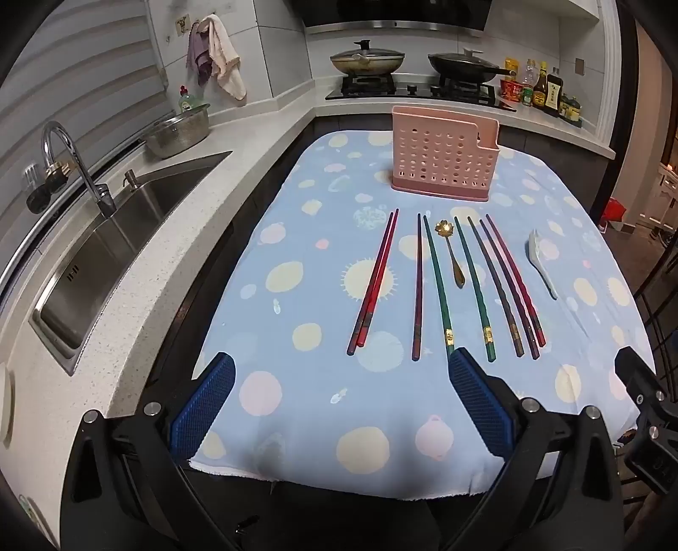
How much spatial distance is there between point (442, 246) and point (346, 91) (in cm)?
89.3

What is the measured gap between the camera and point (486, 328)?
0.251 metres

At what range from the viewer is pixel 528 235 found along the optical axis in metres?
0.344

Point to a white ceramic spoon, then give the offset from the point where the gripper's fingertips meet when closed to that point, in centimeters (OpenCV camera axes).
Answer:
(535,250), offset (29.1, -7.2, 17.5)

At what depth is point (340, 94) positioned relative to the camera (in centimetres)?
87.0

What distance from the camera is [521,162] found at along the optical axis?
512mm

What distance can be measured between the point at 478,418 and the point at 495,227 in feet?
1.203

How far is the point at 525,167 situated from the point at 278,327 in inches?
26.48

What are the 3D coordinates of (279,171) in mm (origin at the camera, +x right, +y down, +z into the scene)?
(-144, -248, 581)

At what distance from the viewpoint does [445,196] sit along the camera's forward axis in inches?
16.65

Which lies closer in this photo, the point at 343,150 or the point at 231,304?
the point at 231,304

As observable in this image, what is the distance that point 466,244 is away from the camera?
1.123ft

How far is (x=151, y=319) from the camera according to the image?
0.800 ft

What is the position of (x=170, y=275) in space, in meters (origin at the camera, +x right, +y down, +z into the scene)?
(-0.211, 0.000, 0.277)

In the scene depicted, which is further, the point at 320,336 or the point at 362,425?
the point at 320,336

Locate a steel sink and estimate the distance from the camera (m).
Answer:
[123, 237], 0.553 m

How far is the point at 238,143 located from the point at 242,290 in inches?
18.67

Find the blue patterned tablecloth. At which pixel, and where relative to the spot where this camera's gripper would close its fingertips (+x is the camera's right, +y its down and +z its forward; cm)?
(297, 382), offset (-4.2, 7.2, 11.4)

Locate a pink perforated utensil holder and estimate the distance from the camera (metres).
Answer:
(443, 161), 0.378 metres

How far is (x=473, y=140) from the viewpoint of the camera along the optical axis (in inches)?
13.09

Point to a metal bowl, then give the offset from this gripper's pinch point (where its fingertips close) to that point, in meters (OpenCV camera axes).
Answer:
(180, 132), offset (-0.501, -0.487, 0.490)

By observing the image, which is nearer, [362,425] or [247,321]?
[362,425]

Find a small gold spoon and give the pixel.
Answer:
(451, 250)
